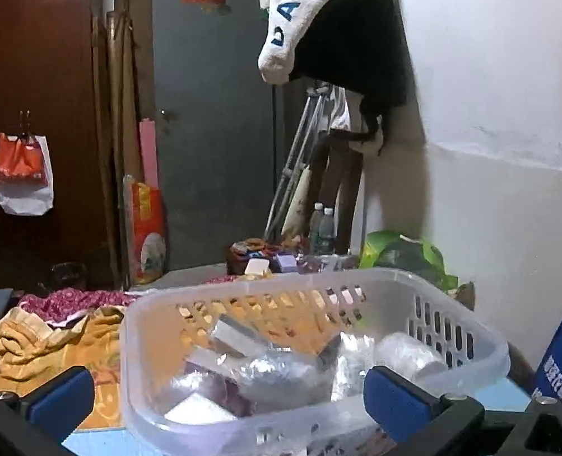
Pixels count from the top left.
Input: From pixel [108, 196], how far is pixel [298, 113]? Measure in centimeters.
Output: 120.7 cm.
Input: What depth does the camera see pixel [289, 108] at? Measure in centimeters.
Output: 255.5 cm.
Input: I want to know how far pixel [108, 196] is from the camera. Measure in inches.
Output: 87.3 in.
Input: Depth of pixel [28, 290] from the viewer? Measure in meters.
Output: 2.062 m.
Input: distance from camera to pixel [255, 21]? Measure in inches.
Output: 95.4 in.
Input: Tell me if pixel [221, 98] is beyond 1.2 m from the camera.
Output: Yes.
